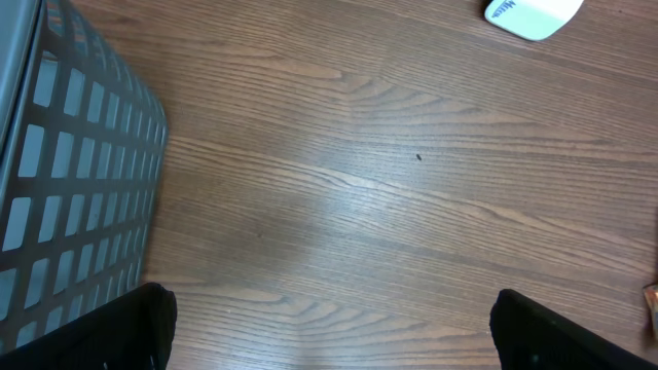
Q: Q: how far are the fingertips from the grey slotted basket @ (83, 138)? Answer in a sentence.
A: The Euclidean distance from the gripper fingertips to the grey slotted basket @ (83, 138) is 20.3cm.
